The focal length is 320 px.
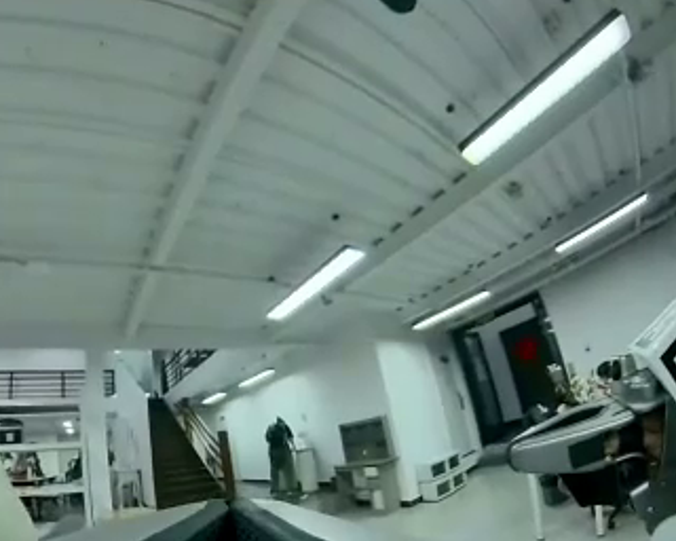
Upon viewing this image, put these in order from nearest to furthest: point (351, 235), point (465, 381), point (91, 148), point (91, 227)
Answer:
point (91, 148) < point (91, 227) < point (351, 235) < point (465, 381)

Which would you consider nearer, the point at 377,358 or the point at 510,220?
the point at 510,220

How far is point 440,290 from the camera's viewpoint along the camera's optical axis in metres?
4.960

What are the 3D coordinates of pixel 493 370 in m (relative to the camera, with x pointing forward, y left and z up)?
(5.958, -2.973, -1.721)

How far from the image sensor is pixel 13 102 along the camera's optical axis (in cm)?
97.9

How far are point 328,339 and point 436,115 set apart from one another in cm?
366.8

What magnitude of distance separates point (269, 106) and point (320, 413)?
4.466 meters

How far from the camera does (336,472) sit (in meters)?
4.157

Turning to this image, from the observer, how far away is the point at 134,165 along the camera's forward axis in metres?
1.635

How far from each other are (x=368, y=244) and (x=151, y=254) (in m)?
2.061

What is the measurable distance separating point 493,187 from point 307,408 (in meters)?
4.137

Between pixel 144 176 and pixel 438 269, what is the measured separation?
358.9 centimetres

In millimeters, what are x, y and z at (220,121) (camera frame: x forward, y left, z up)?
(1461, 514, 741)

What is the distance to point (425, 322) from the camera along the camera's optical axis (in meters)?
4.704

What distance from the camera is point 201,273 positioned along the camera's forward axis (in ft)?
8.650

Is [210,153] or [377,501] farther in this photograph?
[377,501]

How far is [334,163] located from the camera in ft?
7.414

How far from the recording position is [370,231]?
3154 millimetres

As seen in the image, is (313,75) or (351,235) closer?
(313,75)

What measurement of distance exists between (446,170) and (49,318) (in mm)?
4079

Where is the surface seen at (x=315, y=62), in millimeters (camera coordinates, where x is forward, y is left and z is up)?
(1587, 51, 1057)

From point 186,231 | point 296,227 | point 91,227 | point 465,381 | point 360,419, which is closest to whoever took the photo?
point 91,227

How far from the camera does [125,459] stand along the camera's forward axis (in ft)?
12.217
